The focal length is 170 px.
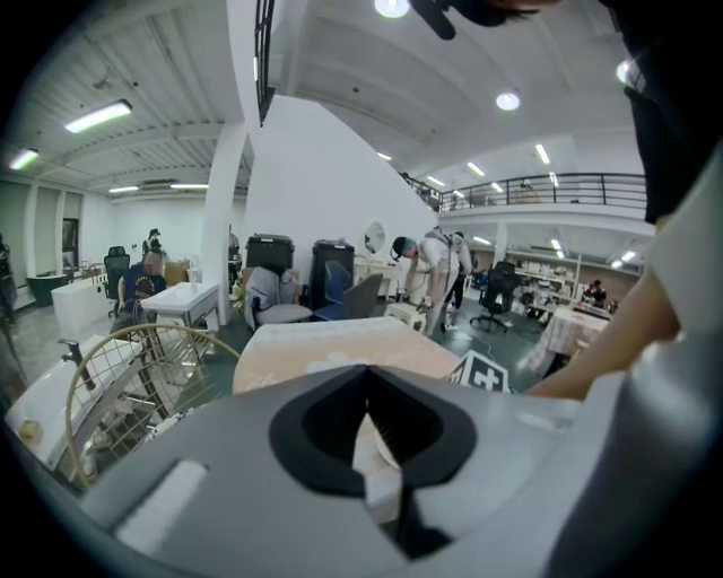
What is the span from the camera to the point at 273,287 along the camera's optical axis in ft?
4.643

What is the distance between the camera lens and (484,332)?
7.797 ft

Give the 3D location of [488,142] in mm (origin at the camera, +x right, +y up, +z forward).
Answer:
(3981, 4375, 3692)

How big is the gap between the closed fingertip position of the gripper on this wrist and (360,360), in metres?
0.415

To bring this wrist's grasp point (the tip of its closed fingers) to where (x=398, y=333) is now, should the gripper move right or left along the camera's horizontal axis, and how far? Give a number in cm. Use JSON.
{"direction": "right", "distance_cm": 14.3}

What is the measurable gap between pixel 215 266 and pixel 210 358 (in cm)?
93.1

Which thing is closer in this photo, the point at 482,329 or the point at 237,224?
the point at 482,329

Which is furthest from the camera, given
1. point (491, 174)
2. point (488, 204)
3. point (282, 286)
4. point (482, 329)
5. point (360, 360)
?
point (491, 174)

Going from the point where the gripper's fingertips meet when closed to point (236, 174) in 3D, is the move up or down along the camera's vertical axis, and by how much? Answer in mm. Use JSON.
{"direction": "up", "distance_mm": 1295}

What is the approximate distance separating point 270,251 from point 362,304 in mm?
1312

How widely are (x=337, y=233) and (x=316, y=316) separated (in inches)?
75.64

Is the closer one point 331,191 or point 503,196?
point 331,191

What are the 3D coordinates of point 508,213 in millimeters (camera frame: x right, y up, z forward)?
(3921, 1802, 3530)

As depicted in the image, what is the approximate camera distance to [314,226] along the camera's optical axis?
105.99 inches

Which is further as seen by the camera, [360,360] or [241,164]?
[241,164]

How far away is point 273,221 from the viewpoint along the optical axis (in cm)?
238.8

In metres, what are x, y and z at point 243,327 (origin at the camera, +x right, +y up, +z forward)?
(-1.370, -0.542, 1.690)

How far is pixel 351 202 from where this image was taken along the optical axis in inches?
114.88

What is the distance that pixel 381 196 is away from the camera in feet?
10.445

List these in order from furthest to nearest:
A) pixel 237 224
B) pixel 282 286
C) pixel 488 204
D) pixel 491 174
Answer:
pixel 491 174
pixel 488 204
pixel 237 224
pixel 282 286

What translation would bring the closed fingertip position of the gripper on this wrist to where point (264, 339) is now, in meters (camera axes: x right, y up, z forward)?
(-0.335, -0.142, 0.399)

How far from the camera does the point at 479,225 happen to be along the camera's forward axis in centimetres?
458.3

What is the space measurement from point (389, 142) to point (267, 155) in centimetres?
604.3

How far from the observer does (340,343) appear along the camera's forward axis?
1.844 feet

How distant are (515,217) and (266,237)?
5483mm

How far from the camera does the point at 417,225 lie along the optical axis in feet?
12.260

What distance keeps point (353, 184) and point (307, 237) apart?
1.291 meters
